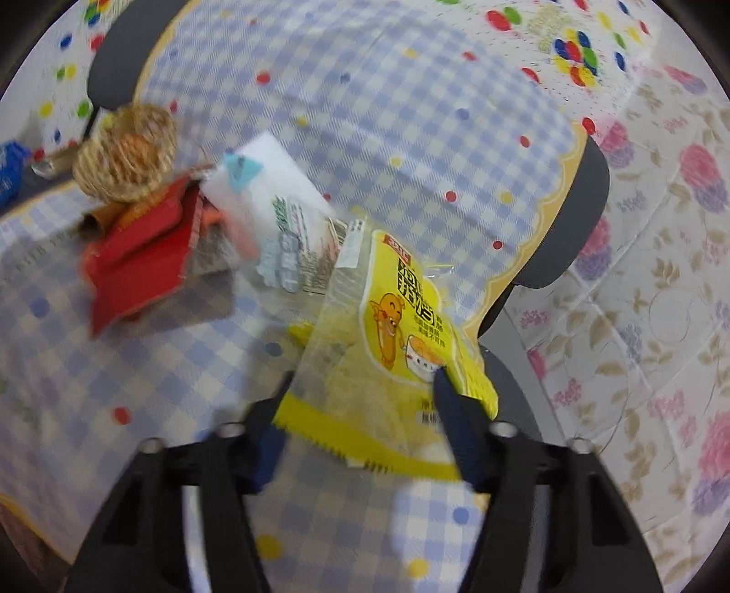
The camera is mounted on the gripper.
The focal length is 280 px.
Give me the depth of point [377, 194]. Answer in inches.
11.5
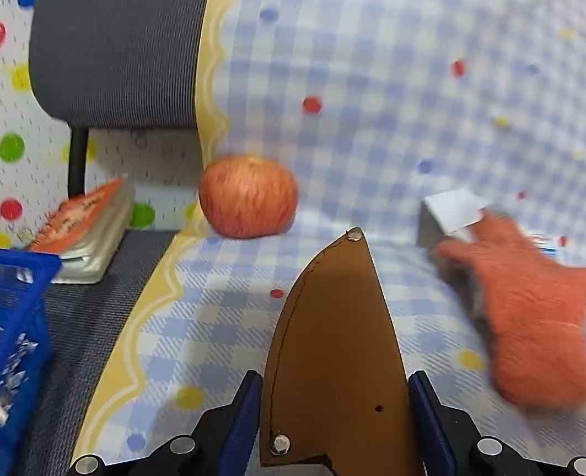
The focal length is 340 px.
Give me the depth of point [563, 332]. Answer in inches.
6.0
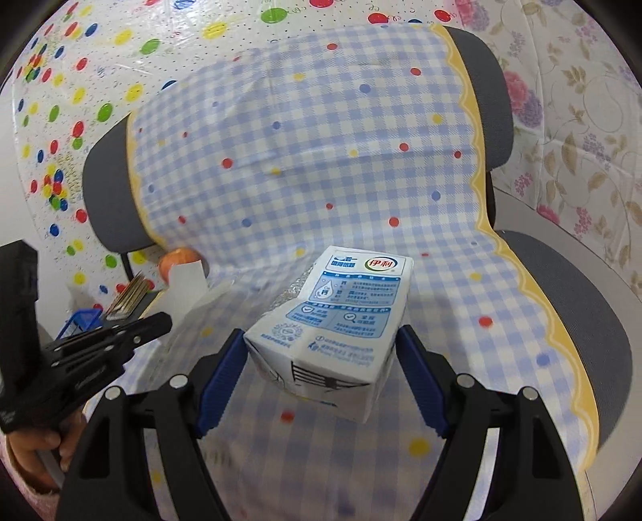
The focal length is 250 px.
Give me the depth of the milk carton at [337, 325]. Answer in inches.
4.5
